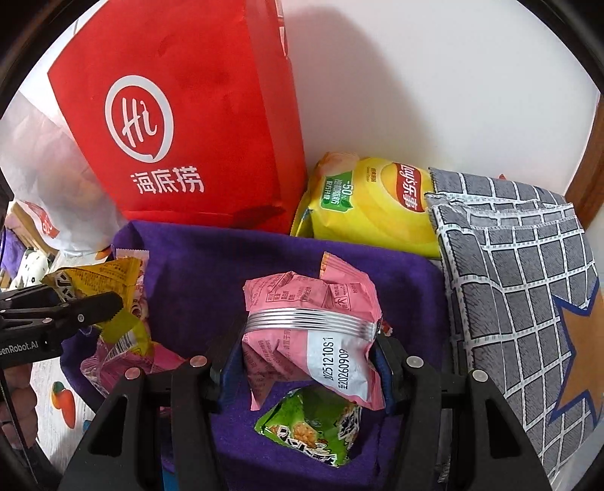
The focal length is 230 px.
the white wall located at <434, 76> depth ... 160 mm
camera distance the purple towel located at <211, 272> minus the pink plastic snack packet located at <313, 332> ... 127 mm
the red bag located at <181, 125> depth from viewpoint ... 126 mm
lens-to-surface at <497, 317> distance ... 119 mm
camera-to-surface at <291, 301> distance ... 93 mm
closer one (the surface at <364, 270>, the surface at <159, 239>) ... the surface at <364, 270>
closer to camera (the surface at <355, 397> vs the surface at <441, 206>) ... the surface at <355, 397>
the surface at <177, 279> distance from viewpoint ... 212 mm
